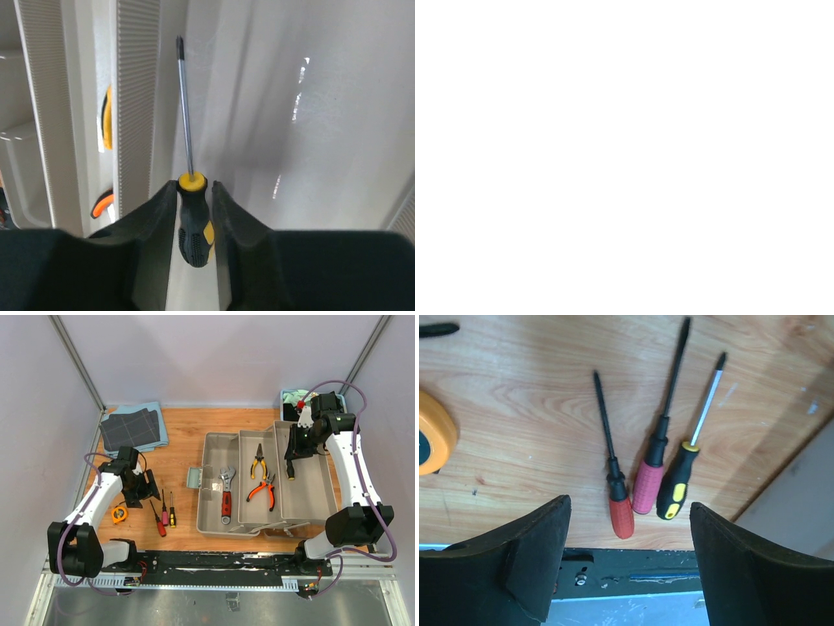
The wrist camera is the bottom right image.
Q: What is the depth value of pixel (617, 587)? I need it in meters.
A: 0.368 m
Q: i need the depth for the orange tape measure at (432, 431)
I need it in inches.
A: 5.9 in
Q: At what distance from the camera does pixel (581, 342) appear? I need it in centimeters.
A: 15.3 cm
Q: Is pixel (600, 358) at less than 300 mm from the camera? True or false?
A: true
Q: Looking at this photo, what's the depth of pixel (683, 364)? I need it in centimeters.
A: 17.6 cm
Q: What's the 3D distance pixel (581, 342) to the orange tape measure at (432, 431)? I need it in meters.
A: 0.104 m
